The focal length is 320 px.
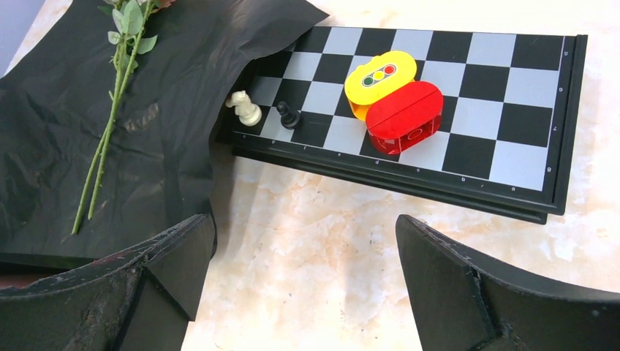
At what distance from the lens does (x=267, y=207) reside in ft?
1.123

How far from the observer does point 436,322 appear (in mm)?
102

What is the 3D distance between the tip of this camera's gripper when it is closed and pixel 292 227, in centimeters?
18.1

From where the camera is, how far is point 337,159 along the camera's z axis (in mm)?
292

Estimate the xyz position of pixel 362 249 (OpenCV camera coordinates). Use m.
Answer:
(0.049, 0.068, 0.297)

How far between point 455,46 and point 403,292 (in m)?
0.230

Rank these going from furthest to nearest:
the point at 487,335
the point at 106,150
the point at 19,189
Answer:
the point at 19,189, the point at 106,150, the point at 487,335

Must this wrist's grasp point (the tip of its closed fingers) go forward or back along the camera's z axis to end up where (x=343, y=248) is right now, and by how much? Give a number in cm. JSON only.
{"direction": "forward", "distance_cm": 15.4}

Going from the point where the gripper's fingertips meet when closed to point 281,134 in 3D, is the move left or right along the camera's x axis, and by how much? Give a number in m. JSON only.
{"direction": "left", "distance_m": 0.025}

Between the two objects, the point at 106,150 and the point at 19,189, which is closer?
the point at 106,150

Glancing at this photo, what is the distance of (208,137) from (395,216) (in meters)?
0.189

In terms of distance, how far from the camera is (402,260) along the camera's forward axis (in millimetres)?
139

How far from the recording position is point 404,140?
0.266 metres

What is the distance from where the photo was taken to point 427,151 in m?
0.270

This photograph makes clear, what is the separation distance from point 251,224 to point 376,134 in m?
0.168

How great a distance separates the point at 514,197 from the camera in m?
0.239

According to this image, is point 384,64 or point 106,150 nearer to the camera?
point 384,64

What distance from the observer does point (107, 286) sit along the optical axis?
7.2cm

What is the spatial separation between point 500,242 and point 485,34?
189mm

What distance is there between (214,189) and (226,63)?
5.57 inches

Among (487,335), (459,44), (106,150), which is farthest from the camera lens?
(106,150)

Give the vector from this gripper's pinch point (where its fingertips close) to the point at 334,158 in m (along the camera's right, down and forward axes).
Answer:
(0.026, -0.038, 0.146)

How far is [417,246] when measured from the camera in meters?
0.119

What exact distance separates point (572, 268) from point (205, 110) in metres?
0.345

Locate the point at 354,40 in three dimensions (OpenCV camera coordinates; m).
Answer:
(0.047, -0.144, 0.331)

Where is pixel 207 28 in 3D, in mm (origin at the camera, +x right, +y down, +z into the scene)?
(-151, -220, 461)

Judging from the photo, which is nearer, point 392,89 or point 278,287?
point 392,89
